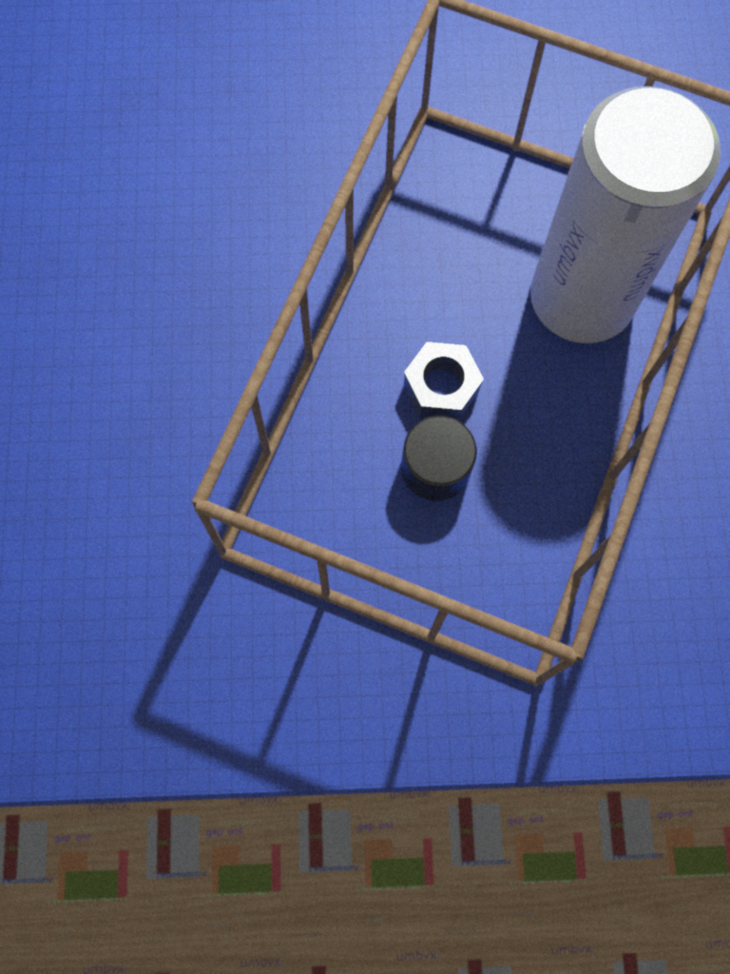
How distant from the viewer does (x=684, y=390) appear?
0.521m

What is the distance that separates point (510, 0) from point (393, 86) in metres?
0.166

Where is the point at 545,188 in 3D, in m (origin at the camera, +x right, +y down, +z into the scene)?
(0.093, -0.154, 0.552)

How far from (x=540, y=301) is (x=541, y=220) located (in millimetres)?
57

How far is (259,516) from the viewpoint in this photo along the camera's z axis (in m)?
0.501

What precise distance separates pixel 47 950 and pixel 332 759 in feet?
3.377

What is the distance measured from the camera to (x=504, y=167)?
555 millimetres

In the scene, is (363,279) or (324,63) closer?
(363,279)

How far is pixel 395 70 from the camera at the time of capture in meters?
0.467

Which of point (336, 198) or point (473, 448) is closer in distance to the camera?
point (336, 198)

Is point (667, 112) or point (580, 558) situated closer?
point (667, 112)

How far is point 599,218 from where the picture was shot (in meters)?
0.422

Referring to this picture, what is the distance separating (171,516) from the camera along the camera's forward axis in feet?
1.643

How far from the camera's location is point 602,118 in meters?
0.408

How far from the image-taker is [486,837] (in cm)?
135.7

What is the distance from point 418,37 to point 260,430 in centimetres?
18.7

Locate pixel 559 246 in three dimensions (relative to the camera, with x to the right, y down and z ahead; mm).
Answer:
(85, -105, 465)
